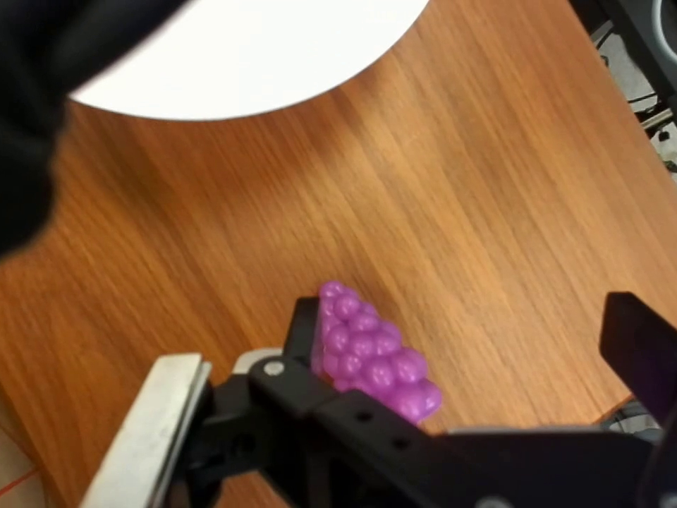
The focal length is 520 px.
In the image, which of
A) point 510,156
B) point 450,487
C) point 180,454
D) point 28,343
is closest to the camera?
point 450,487

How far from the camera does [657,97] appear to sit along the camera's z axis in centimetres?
34.5

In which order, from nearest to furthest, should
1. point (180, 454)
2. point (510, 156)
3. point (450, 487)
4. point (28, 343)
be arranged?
point (450, 487) → point (180, 454) → point (28, 343) → point (510, 156)

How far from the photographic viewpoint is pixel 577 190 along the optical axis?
0.27 meters

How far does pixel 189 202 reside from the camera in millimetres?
248

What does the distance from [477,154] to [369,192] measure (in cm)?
6.2

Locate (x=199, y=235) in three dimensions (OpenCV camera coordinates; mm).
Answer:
(-64, -9, 246)

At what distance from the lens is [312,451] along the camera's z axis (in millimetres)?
94

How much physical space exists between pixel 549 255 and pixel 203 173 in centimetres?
17.9

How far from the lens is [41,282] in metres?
0.24

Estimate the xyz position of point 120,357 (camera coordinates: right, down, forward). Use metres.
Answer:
(-0.096, 0.046, 0.237)

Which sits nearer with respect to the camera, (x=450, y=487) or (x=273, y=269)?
(x=450, y=487)

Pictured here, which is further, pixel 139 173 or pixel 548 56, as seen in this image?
pixel 548 56

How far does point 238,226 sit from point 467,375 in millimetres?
133

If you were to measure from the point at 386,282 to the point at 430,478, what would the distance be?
181 mm

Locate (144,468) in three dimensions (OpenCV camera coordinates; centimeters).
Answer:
(-3.1, 3.4, 8.4)

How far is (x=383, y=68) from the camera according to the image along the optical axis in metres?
0.27

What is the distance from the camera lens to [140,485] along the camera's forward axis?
8.1 centimetres

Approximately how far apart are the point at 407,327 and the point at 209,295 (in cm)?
9.5

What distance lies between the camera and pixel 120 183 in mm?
245

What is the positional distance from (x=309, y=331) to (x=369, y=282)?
4.77 inches

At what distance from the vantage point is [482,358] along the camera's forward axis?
0.25 meters

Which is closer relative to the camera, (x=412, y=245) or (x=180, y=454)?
(x=180, y=454)
